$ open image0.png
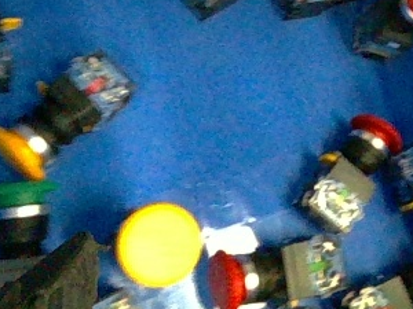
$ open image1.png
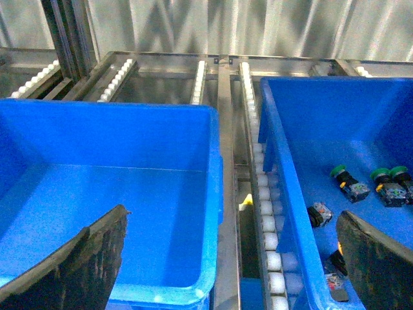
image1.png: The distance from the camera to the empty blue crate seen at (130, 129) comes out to 49.8 centimeters.
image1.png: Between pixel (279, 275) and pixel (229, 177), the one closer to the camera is pixel (279, 275).
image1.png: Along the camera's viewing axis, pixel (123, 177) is 54.5 centimeters out.
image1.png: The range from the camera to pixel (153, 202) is 49.8 centimeters.
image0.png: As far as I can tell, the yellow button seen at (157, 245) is 27.2 centimeters from the camera.
